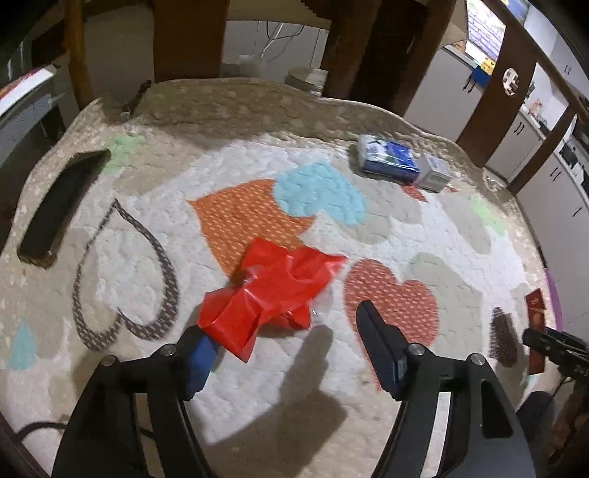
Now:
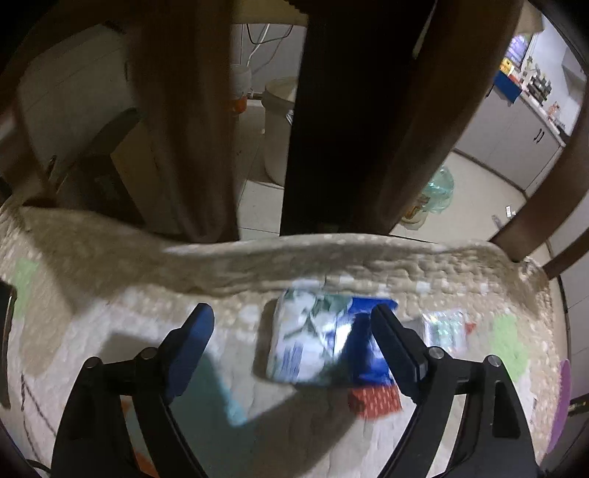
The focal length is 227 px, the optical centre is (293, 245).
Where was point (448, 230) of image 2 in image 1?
hidden
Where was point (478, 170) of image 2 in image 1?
hidden
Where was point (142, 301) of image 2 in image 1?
[272, 148]
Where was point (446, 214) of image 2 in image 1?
hidden
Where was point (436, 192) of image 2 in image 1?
hidden
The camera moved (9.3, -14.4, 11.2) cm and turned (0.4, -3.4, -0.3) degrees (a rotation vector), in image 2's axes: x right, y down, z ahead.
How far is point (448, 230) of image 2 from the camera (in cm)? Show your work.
In image 1: hidden, so can't triangulate
Depth ≈ 80.4 cm
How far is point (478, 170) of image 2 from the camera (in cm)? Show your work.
In image 1: hidden, so can't triangulate
Depth ≈ 120.1 cm
